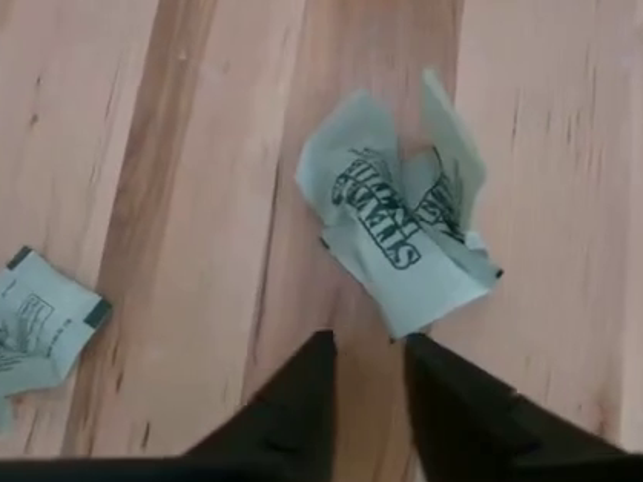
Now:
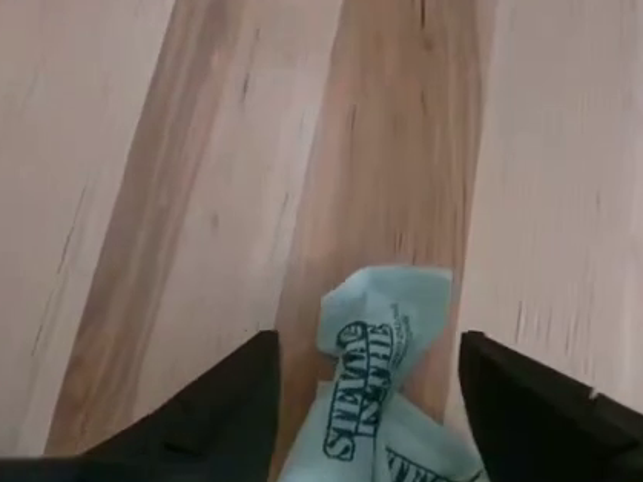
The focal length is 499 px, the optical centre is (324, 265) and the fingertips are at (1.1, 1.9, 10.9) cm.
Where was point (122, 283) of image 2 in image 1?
[153, 124]
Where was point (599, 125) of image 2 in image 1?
out of view
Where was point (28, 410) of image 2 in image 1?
[88, 229]
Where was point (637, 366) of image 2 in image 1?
out of view
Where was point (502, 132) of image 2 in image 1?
out of view
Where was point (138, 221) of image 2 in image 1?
[163, 75]
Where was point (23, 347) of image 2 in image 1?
[81, 184]
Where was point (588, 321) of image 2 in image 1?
[592, 110]
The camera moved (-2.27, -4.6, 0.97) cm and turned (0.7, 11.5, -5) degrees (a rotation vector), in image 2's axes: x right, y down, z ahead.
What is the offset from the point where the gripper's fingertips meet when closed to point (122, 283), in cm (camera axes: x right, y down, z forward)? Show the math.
In image 1: (153, 124)
Lens distortion: small
With the camera's turn undone = (153, 124) rotated by (-0.7, -11.5, 5) degrees = (47, 97)
Shift in y = 97 - 283 = -186 px
Pixels from centre = 97 - 265 = -168 px
Depth = (focal length × move down - pixels from centre × move ahead) / shift = (499 × (-4.6) - (-168) × 0.97) / (-186) = (-2295.4 - (-162.96)) / (-186) = -2132.44 / (-186) = 11.5 cm
Right of the camera = (x - centre x) × depth / focal length = (122 - 324) × 11.5 / 499 = -4.7 cm
Down from the camera = (y - centre y) × depth / focal length = (283 - 265) × 11.5 / 499 = 0.4 cm
Offset = (right, down, depth) - fingertips = (-4.7, 0.4, 11.5) - (1.1, 1.9, 10.9) = (-5.8, -1.5, 0.6) cm
Between the fingers? no
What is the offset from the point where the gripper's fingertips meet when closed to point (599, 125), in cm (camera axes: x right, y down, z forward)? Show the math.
In image 1: out of view, so can't triangulate
Depth ≈ 13.5 cm
Right of the camera = (x - centre x) × depth / focal length = (599 - 324) × 13.5 / 499 = 7.4 cm
Down from the camera = (y - centre y) × depth / focal length = (125 - 265) × 13.5 / 499 = -3.8 cm
Offset = (right, down, depth) - fingertips = (7.4, -3.8, 13.5) - (1.1, 1.9, 10.9) = (6.3, -5.7, 2.6) cm
Between the fingers? no
